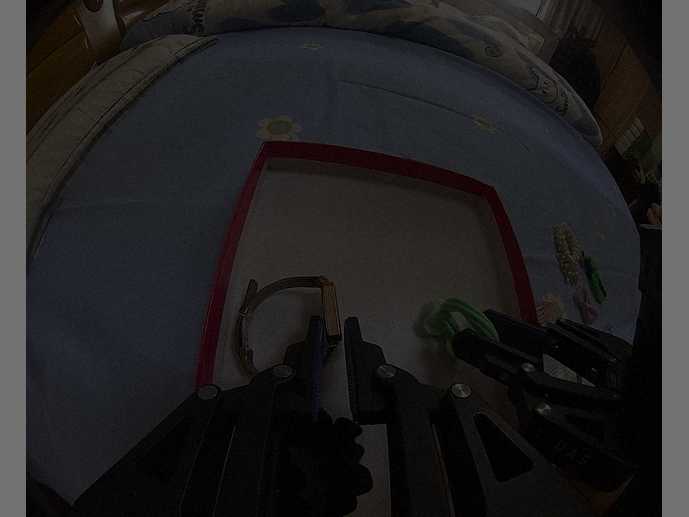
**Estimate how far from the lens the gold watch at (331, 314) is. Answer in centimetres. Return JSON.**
{"answer_cm": 12.2}

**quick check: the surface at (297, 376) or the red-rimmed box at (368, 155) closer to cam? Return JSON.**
{"answer": "surface at (297, 376)"}

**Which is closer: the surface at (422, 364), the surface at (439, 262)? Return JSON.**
{"answer": "surface at (422, 364)"}

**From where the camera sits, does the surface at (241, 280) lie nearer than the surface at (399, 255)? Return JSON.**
{"answer": true}

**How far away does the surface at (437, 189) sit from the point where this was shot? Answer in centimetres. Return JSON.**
{"answer_cm": 20.1}

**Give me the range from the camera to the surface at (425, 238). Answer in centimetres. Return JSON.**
{"answer_cm": 18.1}

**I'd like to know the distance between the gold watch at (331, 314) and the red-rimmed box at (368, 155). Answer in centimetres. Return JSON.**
{"answer_cm": 13.0}

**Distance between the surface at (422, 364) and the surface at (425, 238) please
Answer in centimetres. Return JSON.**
{"answer_cm": 9.5}

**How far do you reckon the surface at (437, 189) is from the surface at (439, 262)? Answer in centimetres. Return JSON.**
{"answer_cm": 7.3}

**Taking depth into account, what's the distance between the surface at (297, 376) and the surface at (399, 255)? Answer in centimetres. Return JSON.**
{"answer_cm": 11.8}

